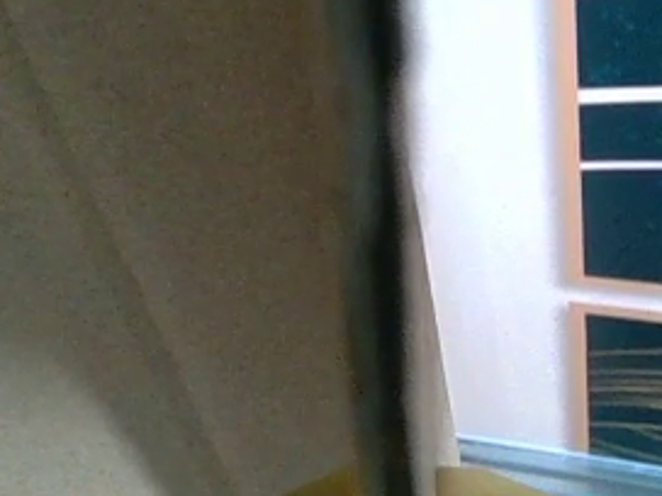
How far away does the surface at (604, 310) sit from the point where this was shot? Use centimeters. Format: JSON

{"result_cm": 66.2}

The surface at (449, 173) — depth? Use centimeters. Format: JSON

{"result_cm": 59.3}

Which object, the surface at (512, 117) or the surface at (514, 234), has more distance to the camera? Format: JSON

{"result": "surface at (514, 234)"}

Tell me the distance from the viewpoint to the surface at (458, 154). Use centimeters. Format: JSON

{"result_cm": 57.7}

For the log: distance between the surface at (512, 117) and the surface at (449, 173)? Use centimeters. Format: JSON

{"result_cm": 6.6}

How far back from the lens is the surface at (582, 13)? Use centimeters. Format: JSON

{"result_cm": 47.0}

How far would I have to move to get from the surface at (514, 234) to the surface at (604, 310) in a straight line? Use centimeters. Format: JSON

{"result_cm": 9.5}

